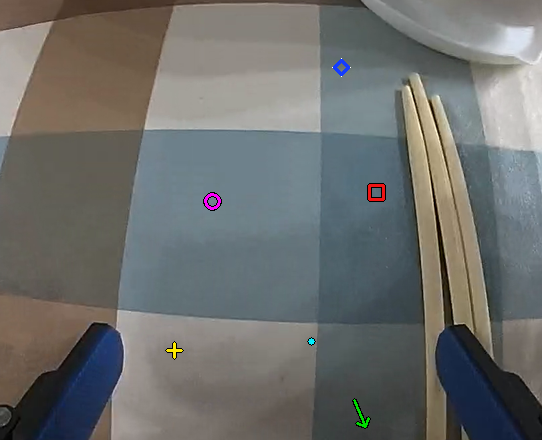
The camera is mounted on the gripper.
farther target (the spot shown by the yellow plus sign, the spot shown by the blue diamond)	the spot shown by the blue diamond
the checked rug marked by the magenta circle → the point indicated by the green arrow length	9 cm
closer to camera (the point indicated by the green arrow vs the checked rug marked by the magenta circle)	the point indicated by the green arrow
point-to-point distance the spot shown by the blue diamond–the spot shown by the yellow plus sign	12 cm
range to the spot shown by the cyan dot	12 cm
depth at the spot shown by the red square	13 cm
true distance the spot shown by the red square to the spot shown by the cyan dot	5 cm
